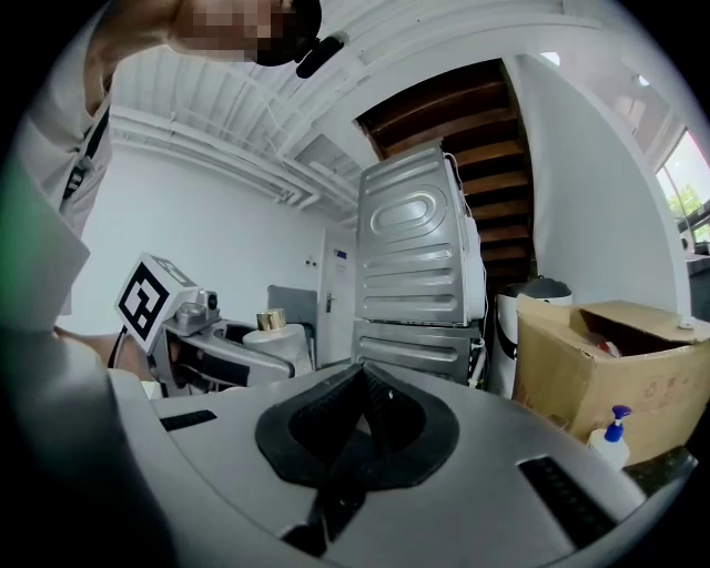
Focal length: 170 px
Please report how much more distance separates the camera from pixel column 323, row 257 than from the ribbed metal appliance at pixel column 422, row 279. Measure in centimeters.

185.2 centimeters

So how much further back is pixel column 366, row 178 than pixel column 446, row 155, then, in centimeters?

21.2 centimeters

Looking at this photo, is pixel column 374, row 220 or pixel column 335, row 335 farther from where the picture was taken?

pixel column 335, row 335

